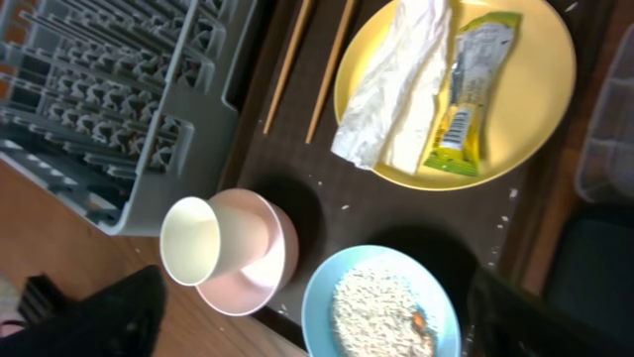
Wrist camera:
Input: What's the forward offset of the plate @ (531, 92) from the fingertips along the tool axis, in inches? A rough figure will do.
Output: 7 in
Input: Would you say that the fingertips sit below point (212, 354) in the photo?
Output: No
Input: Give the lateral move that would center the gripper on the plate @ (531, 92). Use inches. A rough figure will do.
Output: 7 in to the right
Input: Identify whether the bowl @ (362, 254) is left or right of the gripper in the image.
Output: Right
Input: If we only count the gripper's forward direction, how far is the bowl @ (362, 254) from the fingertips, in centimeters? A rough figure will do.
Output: 15 cm
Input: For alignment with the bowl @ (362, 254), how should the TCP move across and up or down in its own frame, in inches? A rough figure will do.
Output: 2 in to the right / 4 in down
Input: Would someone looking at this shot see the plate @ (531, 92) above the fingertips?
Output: Yes
